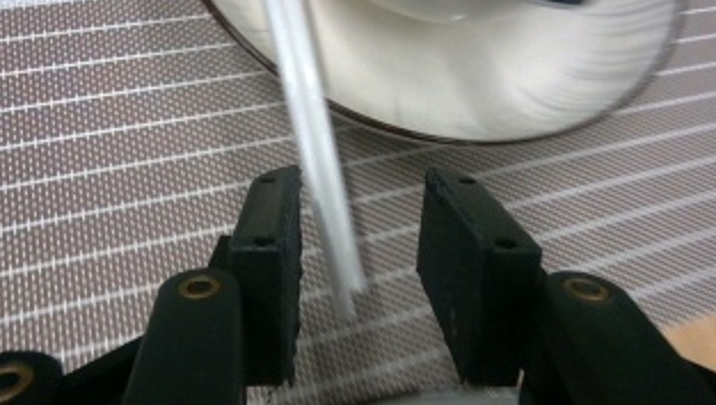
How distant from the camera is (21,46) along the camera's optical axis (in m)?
0.149

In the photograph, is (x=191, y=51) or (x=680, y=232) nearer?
(x=191, y=51)

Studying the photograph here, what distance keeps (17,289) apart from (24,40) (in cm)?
8.1

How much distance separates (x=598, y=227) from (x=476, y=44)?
3.02 inches

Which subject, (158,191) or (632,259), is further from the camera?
(632,259)

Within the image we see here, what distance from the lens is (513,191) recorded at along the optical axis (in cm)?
17.5

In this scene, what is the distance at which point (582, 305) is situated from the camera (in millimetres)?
68

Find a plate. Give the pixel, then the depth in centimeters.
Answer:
(518,74), 17.9 centimeters

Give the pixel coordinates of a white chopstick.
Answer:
(303, 85)

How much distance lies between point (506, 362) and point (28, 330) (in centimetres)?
12.2

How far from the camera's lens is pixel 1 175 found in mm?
137

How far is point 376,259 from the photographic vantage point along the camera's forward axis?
0.513 feet

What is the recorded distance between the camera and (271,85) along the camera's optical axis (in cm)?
16.6

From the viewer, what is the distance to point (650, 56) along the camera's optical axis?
0.168 meters

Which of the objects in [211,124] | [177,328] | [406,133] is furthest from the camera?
[211,124]

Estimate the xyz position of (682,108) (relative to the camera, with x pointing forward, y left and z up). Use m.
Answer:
(0.204, -0.126, 0.037)

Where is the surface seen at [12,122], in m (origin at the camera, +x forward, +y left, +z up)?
(0.142, 0.106, 0.024)

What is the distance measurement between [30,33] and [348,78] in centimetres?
10.5

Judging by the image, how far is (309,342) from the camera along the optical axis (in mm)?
144
